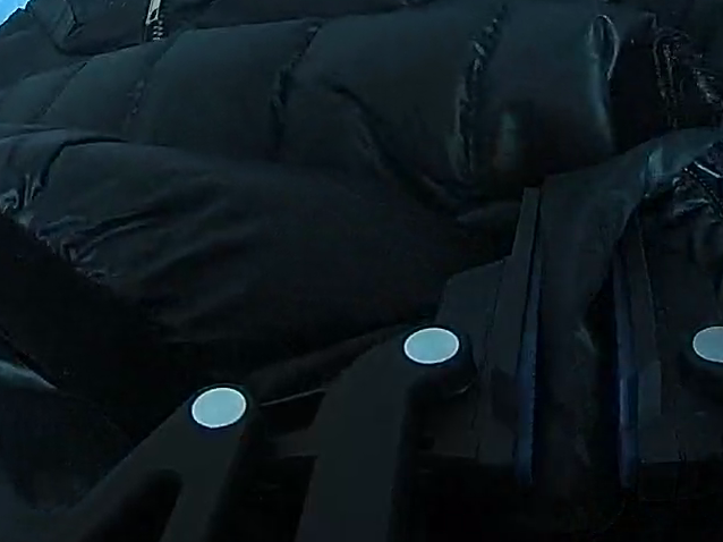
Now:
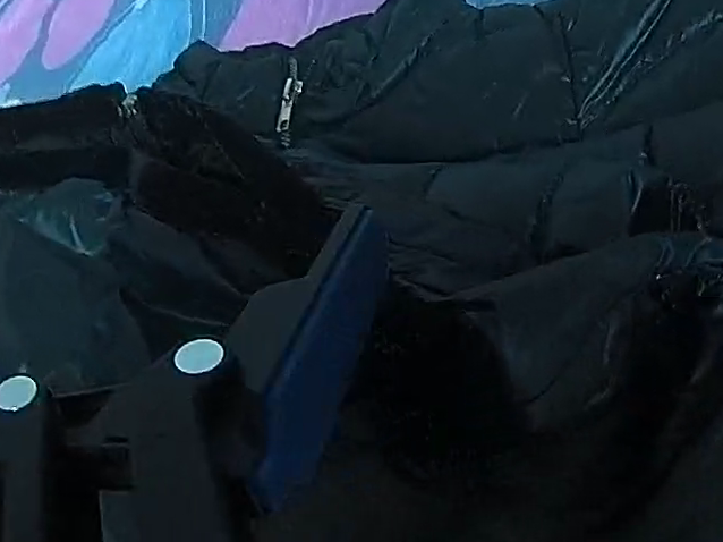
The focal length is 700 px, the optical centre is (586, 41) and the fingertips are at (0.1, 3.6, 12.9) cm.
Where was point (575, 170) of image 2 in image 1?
[514, 19]
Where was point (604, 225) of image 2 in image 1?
[568, 90]
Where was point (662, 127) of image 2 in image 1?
out of view
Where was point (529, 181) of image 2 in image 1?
[451, 38]
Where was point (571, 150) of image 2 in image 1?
out of view
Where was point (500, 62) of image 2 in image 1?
out of view
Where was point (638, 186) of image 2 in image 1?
[614, 41]
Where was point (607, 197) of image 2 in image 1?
[568, 54]
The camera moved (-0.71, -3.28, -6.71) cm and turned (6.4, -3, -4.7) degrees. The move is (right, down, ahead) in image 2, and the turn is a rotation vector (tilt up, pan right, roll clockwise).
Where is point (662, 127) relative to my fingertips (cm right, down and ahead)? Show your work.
Same point in image 1: out of view, so can't triangulate
Depth by eye ≈ 21.6 cm
Right of the camera = (x − centre x) × depth / focal length = (662 − 586) × 21.6 / 700 = 2.3 cm
Down from the camera = (y − centre y) × depth / focal length = (127 − 41) × 21.6 / 700 = 2.7 cm
From the fingertips = (right, down, depth) − fingertips = (2.3, 2.7, 21.6) − (0.1, 3.6, 12.9) = (2.2, -0.9, 8.7) cm
If I closed now, would that point be between the fingertips? no
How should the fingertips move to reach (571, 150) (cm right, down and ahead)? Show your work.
Same point in image 1: out of view, so can't triangulate
Depth by eye ≈ 22.1 cm
Right of the camera = (x − centre x) × depth / focal length = (571 − 586) × 22.1 / 700 = -0.5 cm
Down from the camera = (y − centre y) × depth / focal length = (150 − 41) × 22.1 / 700 = 3.4 cm
From the fingertips = (right, down, depth) − fingertips = (-0.5, 3.4, 22.1) − (0.1, 3.6, 12.9) = (-0.6, -0.2, 9.2) cm
If I closed now, would that point be between the fingertips? no
